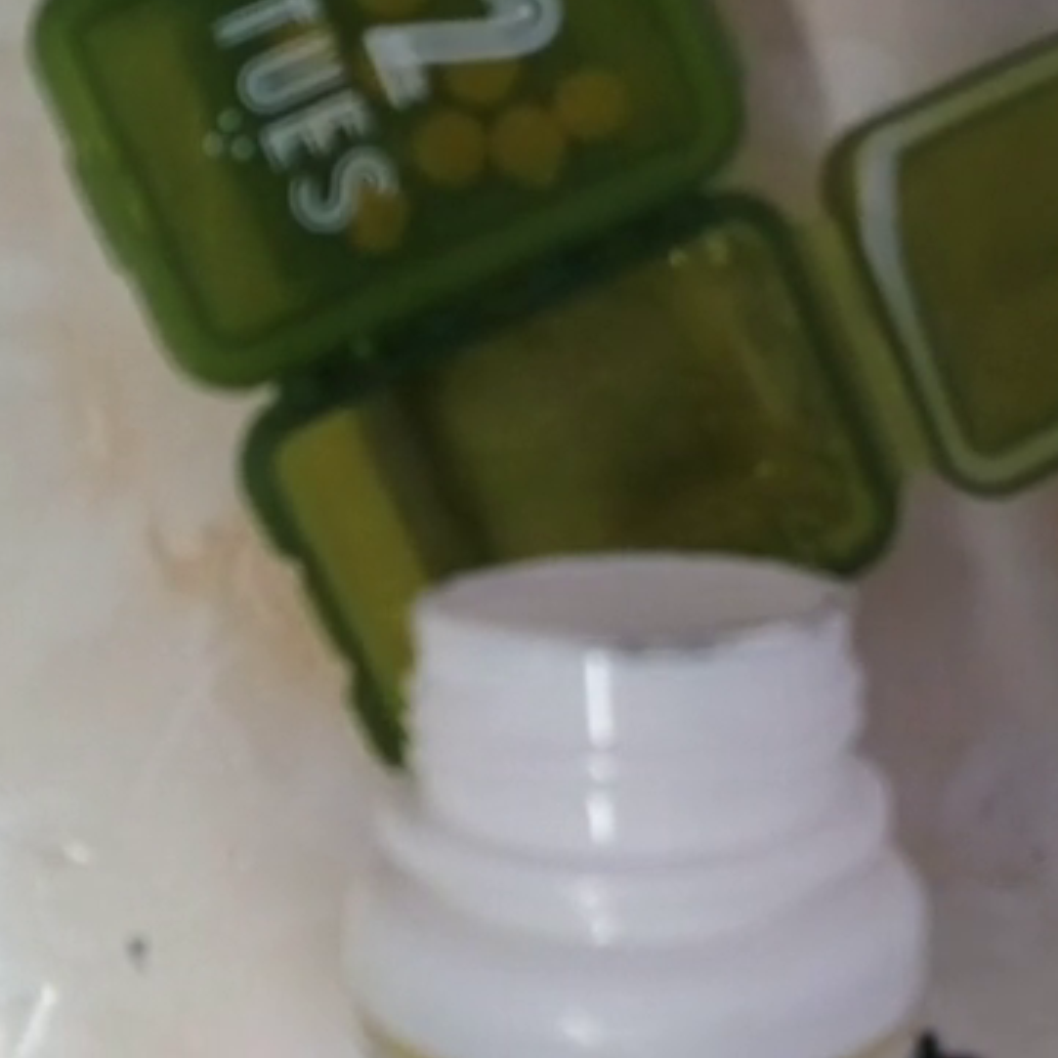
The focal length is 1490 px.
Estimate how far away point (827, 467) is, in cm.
10.1
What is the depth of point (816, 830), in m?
0.075
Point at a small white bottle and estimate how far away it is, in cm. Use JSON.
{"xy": [643, 863], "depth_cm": 7.2}
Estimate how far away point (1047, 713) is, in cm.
13.0
